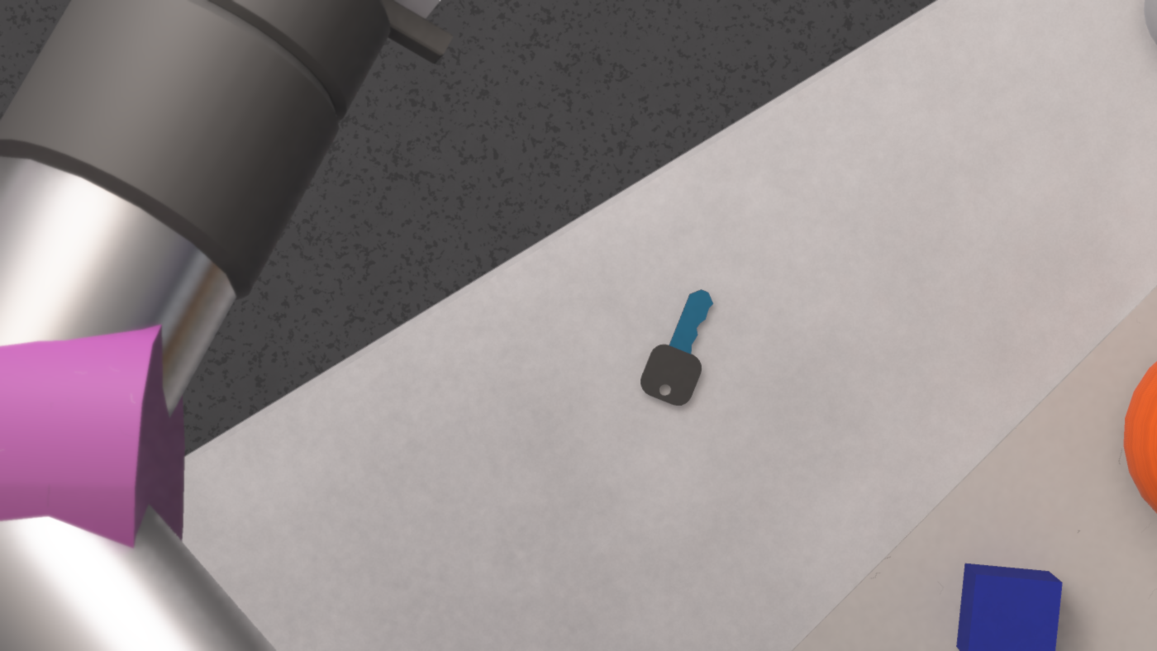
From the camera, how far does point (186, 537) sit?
40.81 inches

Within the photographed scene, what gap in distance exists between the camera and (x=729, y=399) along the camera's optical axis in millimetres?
1035

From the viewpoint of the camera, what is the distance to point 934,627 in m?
1.036

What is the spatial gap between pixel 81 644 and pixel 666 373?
448mm

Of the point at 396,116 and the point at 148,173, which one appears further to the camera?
the point at 396,116

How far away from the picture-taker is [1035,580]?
1.006 meters

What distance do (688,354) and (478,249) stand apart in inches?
27.84

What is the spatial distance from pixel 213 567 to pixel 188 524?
17 millimetres

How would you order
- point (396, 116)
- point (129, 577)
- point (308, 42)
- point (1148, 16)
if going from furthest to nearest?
1. point (396, 116)
2. point (1148, 16)
3. point (308, 42)
4. point (129, 577)

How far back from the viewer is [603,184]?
1727mm

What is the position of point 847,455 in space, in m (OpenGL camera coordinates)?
(0.092, -0.045, -1.036)

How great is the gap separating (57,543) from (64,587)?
0.036 ft

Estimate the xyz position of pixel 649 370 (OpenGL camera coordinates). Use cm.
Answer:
(2.4, -1.5, -103.0)

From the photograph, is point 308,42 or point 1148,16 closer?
point 308,42

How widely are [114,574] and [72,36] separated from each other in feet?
0.421

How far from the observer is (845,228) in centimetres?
103.2

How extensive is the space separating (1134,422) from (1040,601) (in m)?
0.068

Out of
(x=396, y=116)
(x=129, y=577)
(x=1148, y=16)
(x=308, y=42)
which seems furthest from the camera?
(x=396, y=116)

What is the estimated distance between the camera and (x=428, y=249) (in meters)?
1.729

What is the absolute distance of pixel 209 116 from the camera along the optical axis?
0.658 metres

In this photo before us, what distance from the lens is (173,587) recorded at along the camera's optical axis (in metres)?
0.617

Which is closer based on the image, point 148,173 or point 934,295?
point 148,173

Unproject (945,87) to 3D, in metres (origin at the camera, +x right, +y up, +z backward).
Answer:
(0.125, 0.081, -1.029)
